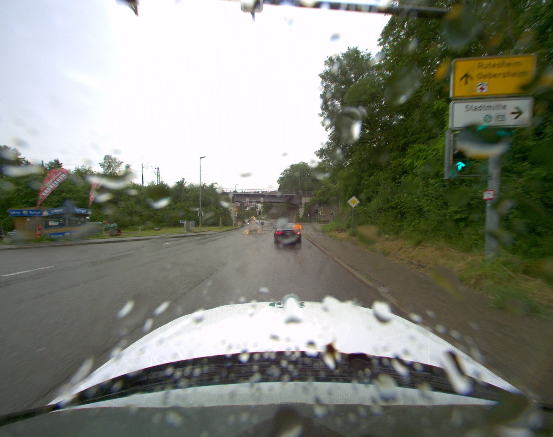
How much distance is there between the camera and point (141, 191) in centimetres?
5129

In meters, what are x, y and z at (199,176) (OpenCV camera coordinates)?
(-10.22, -5.58, 29.52)

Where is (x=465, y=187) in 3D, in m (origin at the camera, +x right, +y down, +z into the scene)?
(6.14, -0.98, 6.82)

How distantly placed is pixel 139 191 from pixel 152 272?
157 ft

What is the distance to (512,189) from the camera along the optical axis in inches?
201

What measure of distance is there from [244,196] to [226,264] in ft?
182

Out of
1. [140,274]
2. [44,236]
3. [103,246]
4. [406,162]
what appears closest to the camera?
[140,274]

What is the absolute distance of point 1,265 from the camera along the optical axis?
830 centimetres

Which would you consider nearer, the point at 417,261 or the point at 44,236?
the point at 417,261

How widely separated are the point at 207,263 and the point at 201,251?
11.8 ft

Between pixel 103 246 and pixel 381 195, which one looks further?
pixel 103 246

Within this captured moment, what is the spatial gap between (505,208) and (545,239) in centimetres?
99

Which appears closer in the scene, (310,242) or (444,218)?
(444,218)

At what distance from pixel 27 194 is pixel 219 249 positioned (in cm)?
4676

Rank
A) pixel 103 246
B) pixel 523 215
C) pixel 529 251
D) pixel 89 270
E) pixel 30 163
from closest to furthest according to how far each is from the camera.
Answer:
pixel 529 251 → pixel 523 215 → pixel 89 270 → pixel 103 246 → pixel 30 163

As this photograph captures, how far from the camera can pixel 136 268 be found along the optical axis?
750cm

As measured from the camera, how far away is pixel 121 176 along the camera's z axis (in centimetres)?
7047

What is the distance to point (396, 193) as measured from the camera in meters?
10.6

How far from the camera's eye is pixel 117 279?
6032 millimetres

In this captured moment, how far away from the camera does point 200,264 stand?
7.91m

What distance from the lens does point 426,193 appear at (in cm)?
804

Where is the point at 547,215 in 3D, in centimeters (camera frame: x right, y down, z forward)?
(661, -6, 506)

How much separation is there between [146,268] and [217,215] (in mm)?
40802
